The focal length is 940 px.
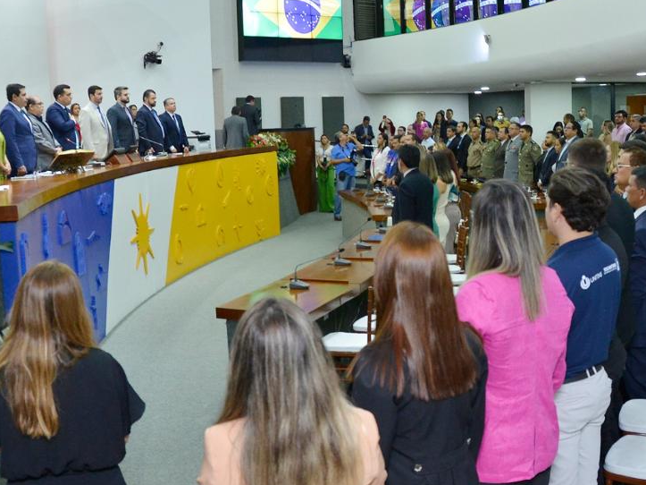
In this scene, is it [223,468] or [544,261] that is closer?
[223,468]

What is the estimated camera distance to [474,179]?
1613 centimetres

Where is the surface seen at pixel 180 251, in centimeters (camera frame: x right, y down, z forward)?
(-156, 10, 1042)

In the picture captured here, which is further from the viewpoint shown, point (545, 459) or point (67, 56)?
point (67, 56)

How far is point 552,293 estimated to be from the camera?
9.36 ft

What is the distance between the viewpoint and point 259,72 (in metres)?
22.5

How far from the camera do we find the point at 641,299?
4.15 metres

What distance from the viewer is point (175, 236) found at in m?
10.3

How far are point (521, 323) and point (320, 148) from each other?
20508 mm

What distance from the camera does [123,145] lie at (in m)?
11.5

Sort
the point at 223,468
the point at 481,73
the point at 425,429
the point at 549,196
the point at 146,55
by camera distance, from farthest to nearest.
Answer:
the point at 481,73, the point at 146,55, the point at 549,196, the point at 425,429, the point at 223,468

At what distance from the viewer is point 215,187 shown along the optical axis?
1178 cm

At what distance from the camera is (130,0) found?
14382mm

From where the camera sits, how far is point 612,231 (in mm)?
3749

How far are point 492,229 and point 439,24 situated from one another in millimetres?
19396

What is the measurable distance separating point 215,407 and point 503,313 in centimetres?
352

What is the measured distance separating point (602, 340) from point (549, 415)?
1.71 feet

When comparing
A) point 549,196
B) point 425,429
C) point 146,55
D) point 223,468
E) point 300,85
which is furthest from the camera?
point 300,85

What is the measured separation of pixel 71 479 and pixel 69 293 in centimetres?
52

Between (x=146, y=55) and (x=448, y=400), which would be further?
(x=146, y=55)

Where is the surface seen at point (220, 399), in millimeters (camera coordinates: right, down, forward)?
(-652, 997, 6005)

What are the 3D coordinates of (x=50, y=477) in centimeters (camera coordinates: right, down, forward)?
(-75, 65, 264)

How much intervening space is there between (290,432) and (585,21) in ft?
46.1
